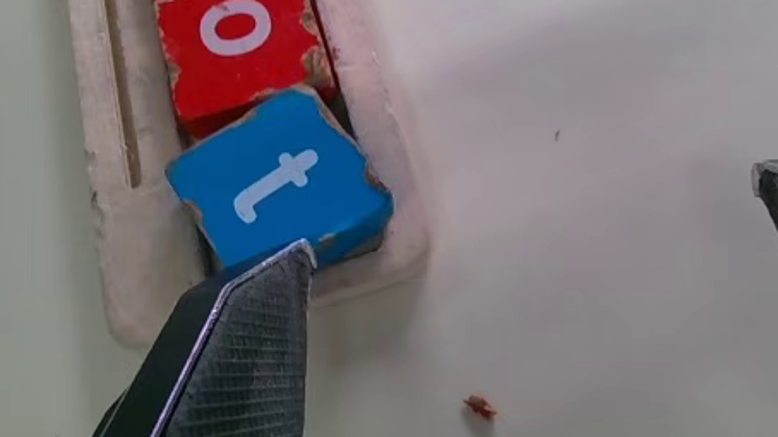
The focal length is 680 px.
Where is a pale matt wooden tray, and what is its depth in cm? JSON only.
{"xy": [148, 239], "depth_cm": 12.3}
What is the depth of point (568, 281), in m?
0.13
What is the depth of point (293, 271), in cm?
9.9
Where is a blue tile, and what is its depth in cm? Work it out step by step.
Position in the image: (280, 179)
Edges: (211, 241), (355, 145)
Span in pixels = sqrt((355 - 211)^2 + (241 - 145)^2) = 173 px
Actual span: about 3.1 cm
Depth = focal length * actual span / span in pixels = 680 * 3.1 / 173 = 12.2 cm
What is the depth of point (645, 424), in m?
0.12
